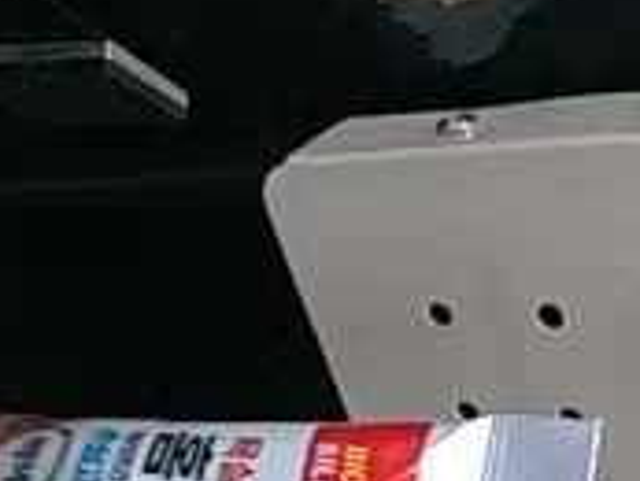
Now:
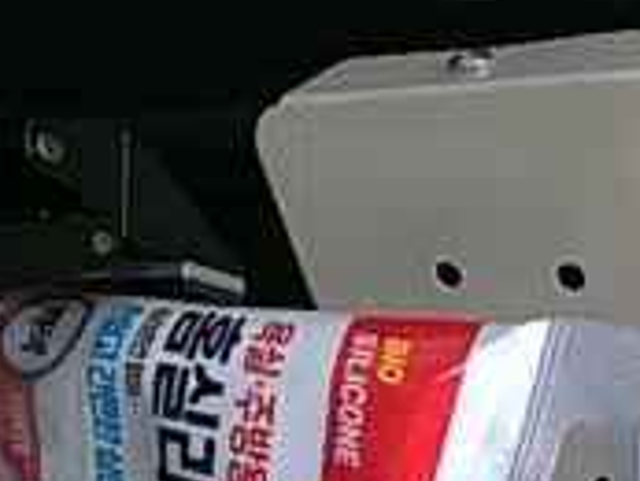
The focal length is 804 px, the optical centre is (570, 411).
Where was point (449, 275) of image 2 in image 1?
[441, 315]
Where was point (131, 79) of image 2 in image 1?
[145, 133]
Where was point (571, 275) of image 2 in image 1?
[550, 315]
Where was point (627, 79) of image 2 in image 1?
[594, 144]
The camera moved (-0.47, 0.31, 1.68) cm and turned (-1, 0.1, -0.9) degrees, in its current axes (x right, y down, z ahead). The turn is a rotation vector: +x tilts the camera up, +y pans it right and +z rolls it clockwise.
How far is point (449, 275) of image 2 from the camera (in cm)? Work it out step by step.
Match in image 1: (441, 315)
Lens distortion: small
Without the rotation = (441, 315) rotated by (1, -0.1, 0.9) degrees = (441, 299)
Parallax in y = 299 - 275 = 24 px
Pixels from centre = 299 - 411 = -112 px
Depth = (focal length × move down - pixels from centre × move ahead) / parallax = (804 × 0.31 - (-112) × 1.68) / 24 = (249.24 - (-188.16)) / 24 = 437.4 / 24 = 18.2 cm
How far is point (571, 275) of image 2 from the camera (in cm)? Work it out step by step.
Match in image 1: (550, 315)
Lens distortion: small
Without the rotation = (550, 315) rotated by (1, -0.1, 0.9) degrees = (550, 300)
Parallax in y = 300 - 275 = 25 px
Pixels from centre = 300 - 411 = -111 px
Depth = (focal length × move down - pixels from centre × move ahead) / parallax = (804 × 0.31 - (-111) × 1.68) / 25 = (249.24 - (-186.48)) / 25 = 435.72 / 25 = 17.4 cm
